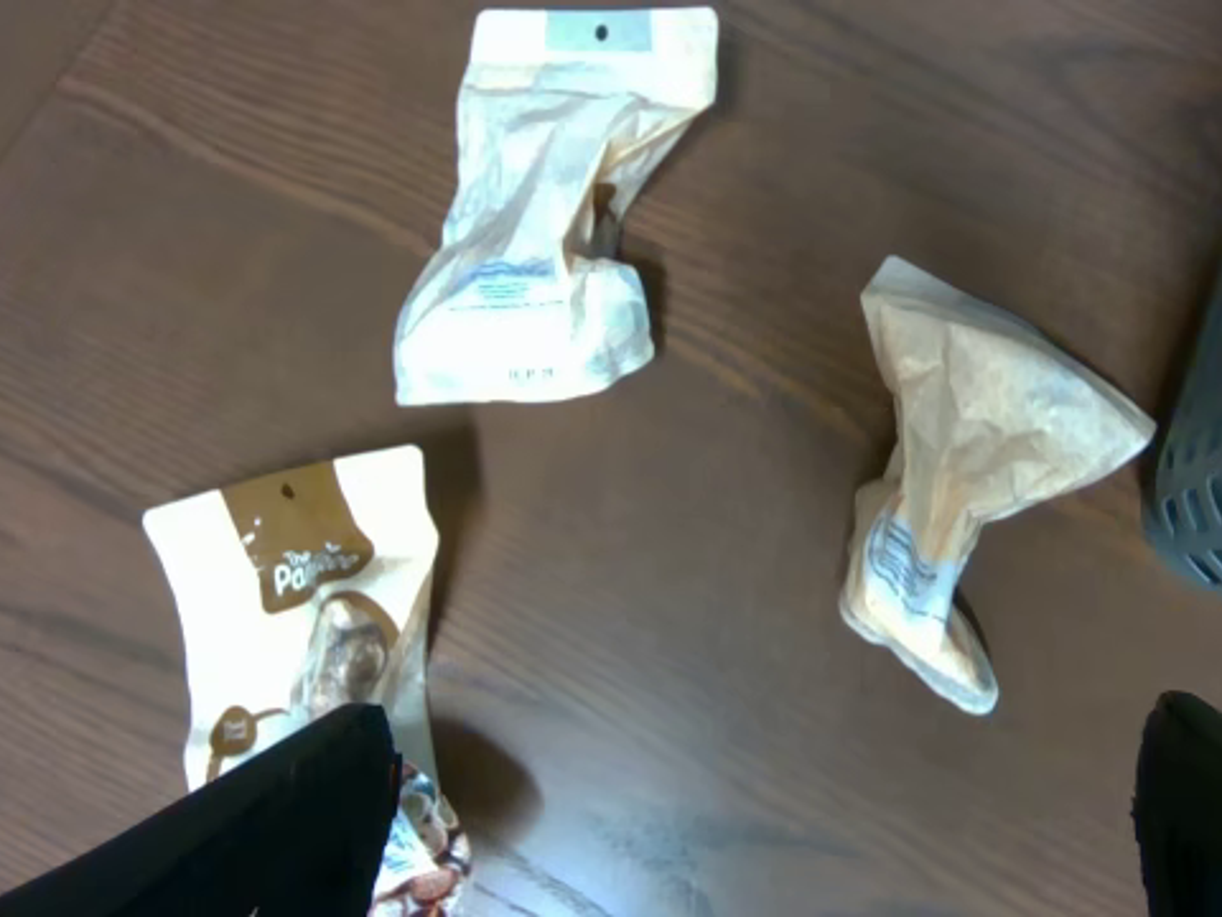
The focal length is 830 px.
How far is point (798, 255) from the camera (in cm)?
44.6
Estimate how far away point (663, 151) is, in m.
0.427
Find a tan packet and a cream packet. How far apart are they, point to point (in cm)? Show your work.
Tan packet: at (296, 551), depth ≈ 39.3 cm
Cream packet: at (523, 327), depth ≈ 38.7 cm
Gap in the image plane ≈ 15.2 cm
Depth gap = 39.3 - 38.7 = 0.6 cm
Total distance = sqrt(gap in the image plane^2 + depth gap^2) = sqrt(15.2^2 + 0.6^2) = 15.2 cm
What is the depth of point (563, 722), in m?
0.392
